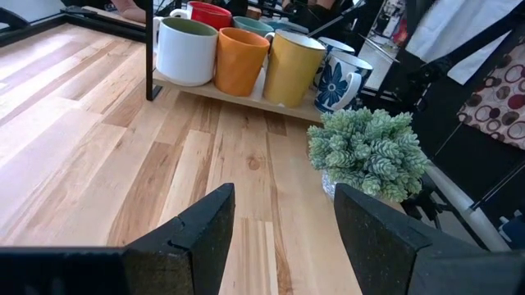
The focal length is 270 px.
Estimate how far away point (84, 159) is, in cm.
33.1
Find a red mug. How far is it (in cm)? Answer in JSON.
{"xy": [216, 15], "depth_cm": 50.8}
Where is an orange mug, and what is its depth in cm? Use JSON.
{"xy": [243, 47], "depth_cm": 42.4}
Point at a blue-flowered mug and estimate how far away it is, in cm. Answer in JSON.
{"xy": [347, 70], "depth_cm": 46.2}
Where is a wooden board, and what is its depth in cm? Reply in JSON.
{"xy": [305, 111], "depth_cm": 51.5}
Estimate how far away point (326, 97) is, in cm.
50.8
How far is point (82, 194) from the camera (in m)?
0.291
